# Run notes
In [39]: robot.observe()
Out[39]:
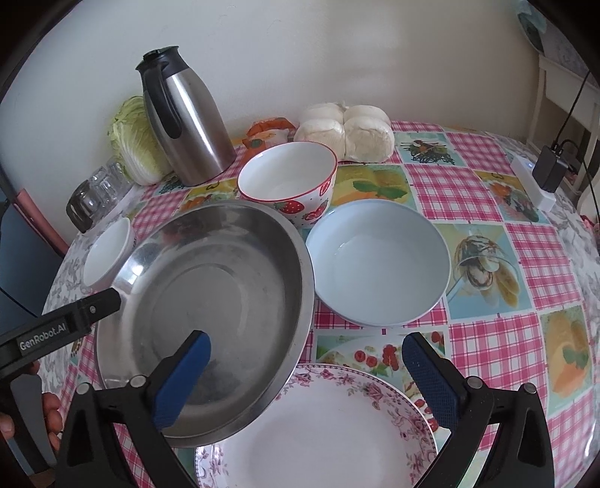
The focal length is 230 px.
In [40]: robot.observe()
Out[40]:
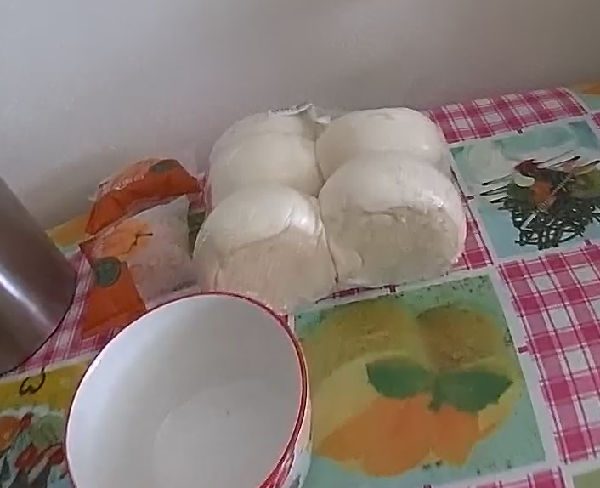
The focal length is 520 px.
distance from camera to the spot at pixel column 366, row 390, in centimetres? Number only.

25.1

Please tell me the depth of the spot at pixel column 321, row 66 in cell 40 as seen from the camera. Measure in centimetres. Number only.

43.1

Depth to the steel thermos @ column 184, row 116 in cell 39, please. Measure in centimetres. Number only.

27.6

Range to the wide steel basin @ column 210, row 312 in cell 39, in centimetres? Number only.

19.4

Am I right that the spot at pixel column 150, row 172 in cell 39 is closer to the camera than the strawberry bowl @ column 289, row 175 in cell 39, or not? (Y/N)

N.

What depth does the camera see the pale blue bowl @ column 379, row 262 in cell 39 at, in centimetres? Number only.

19.2

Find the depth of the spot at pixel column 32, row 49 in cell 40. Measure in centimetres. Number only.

39.2

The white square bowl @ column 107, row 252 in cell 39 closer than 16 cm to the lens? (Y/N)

N.

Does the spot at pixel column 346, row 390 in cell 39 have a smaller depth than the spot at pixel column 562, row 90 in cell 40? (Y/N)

Y.

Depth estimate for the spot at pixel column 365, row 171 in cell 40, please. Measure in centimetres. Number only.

26.2

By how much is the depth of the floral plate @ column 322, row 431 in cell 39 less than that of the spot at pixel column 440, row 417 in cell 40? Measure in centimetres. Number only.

8.4

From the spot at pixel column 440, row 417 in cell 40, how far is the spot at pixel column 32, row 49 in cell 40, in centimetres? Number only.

42.3

